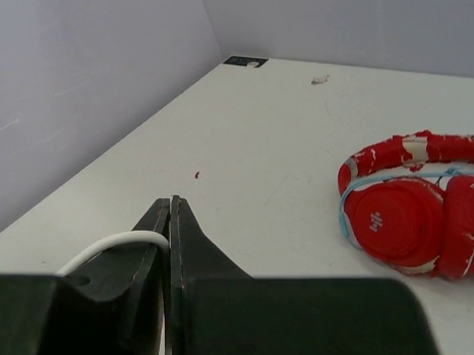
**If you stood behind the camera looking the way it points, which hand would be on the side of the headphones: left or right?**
right

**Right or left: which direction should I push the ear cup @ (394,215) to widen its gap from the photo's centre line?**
right

